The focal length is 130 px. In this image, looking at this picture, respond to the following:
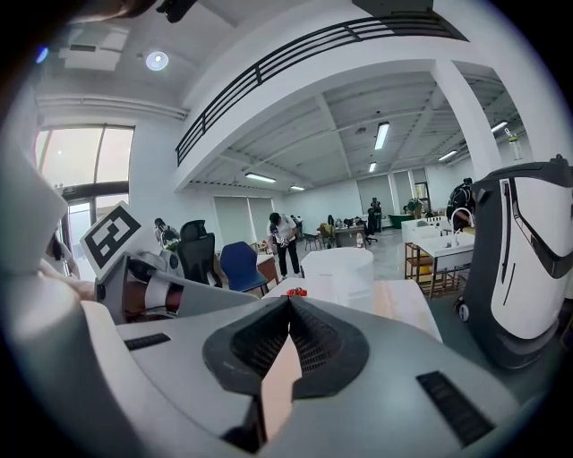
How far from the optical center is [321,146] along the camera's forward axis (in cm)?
292.6

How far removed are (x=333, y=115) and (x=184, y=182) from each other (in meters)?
3.428

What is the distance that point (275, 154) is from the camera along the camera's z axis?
294.5cm

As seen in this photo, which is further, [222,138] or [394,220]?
[394,220]

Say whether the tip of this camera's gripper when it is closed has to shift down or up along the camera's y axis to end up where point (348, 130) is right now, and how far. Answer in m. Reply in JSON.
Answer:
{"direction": "up", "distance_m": 2.109}

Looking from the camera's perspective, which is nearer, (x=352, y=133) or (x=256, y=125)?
(x=256, y=125)

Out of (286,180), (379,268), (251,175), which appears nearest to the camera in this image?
(379,268)

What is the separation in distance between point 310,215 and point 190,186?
4.306 meters

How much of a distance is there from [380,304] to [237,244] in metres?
1.534

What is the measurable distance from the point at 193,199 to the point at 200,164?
1713mm

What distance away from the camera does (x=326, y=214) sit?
5186 mm

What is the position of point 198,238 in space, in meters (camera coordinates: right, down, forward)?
(-0.830, 0.100, 1.121)

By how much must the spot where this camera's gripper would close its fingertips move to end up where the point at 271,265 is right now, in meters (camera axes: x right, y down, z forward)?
(-0.264, 0.584, 2.126)

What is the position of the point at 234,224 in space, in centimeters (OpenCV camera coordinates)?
(-188.6, -12.8, 456.8)

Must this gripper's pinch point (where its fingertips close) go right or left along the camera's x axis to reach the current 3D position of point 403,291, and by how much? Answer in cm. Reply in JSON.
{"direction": "right", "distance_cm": 44.6}

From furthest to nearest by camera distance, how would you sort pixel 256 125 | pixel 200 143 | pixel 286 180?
pixel 286 180 → pixel 200 143 → pixel 256 125

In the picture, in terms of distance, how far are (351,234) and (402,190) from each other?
11.446 ft

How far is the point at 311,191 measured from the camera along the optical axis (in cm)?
529.5

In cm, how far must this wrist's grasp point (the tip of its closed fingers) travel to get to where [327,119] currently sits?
245.9

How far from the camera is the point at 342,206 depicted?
501.1cm

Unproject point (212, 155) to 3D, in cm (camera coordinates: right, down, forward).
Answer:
(-131.8, -127.5, 203.0)

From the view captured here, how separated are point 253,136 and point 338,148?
220.6 cm

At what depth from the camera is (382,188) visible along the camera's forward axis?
15.385 feet

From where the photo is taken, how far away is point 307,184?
16.553 ft

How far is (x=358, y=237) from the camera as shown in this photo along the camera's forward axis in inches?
55.61

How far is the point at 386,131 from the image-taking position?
185.3cm

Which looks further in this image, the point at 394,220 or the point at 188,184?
the point at 394,220
